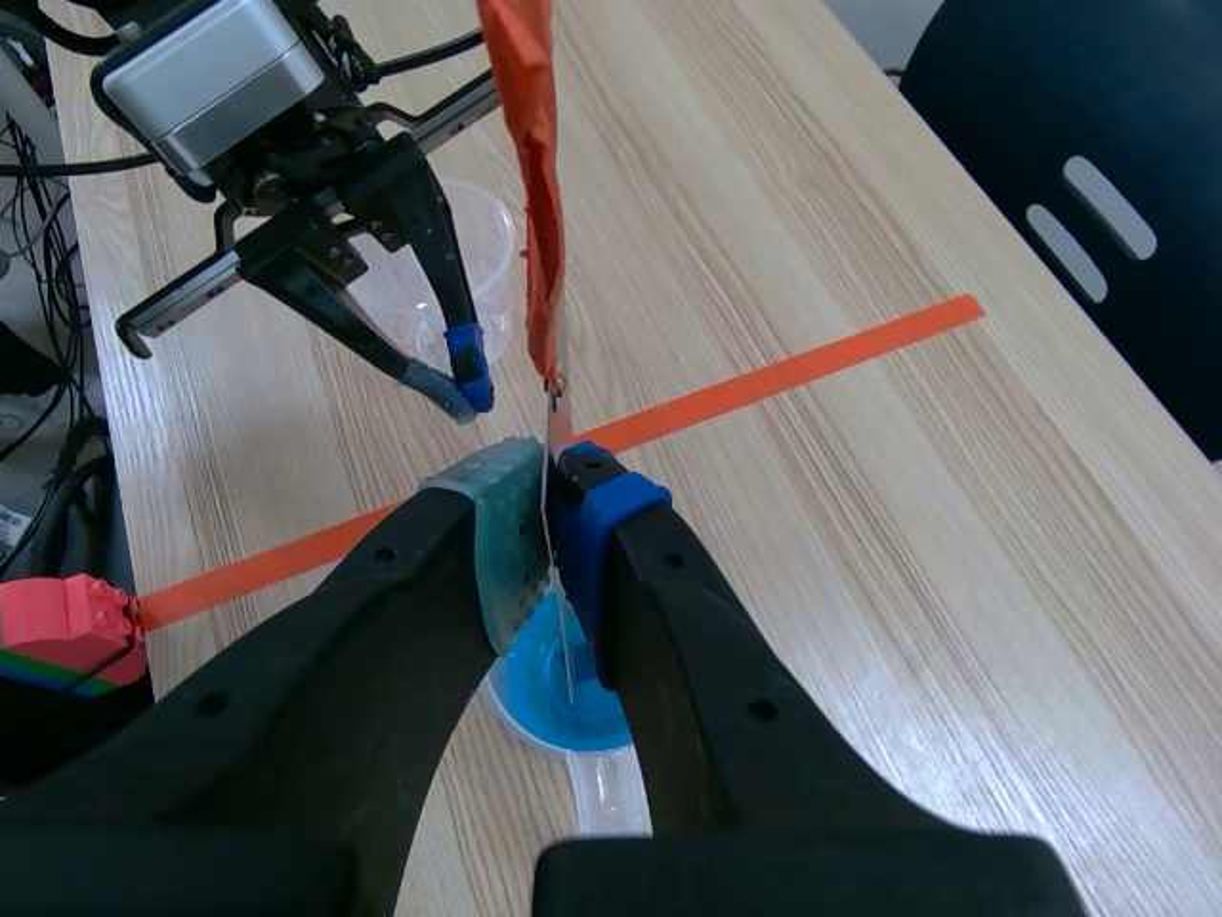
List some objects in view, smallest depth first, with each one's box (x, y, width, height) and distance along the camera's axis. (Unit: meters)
- orange tape strip: [139, 296, 844, 334], 0.397 m
- black chair: [901, 0, 321, 460], 0.648 m

